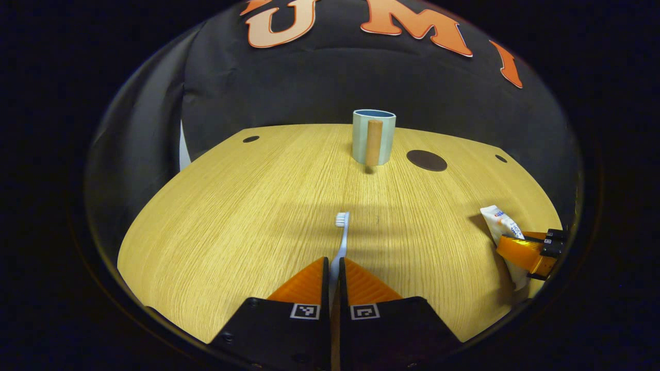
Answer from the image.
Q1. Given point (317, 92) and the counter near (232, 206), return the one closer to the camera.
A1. The counter near (232, 206).

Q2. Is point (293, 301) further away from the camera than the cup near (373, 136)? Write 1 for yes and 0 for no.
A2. 0

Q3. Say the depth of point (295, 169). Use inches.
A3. 12.0 in.

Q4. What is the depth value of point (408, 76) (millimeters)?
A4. 345 mm.

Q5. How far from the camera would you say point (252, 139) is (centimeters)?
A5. 45.4 cm.

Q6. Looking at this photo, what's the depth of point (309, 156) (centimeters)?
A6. 33.9 cm.

